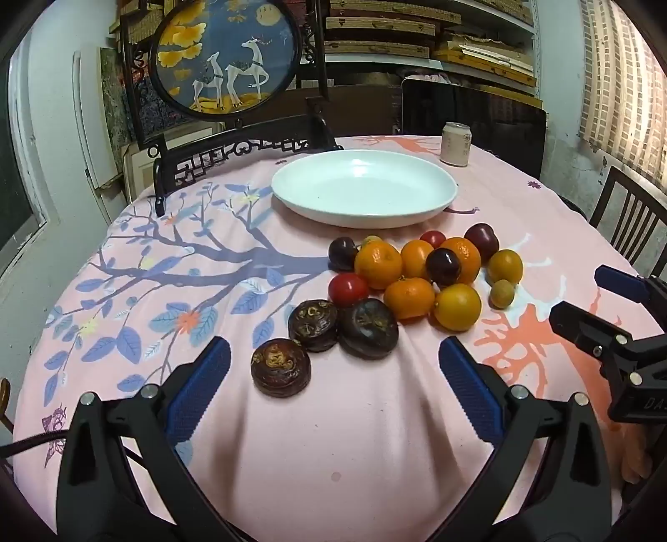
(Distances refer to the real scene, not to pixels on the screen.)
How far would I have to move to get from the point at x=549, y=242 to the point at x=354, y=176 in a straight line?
~32.0 centimetres
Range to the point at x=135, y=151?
~98.4 centimetres
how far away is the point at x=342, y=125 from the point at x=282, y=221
~101.7 centimetres
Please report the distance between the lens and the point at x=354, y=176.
~40.4 centimetres
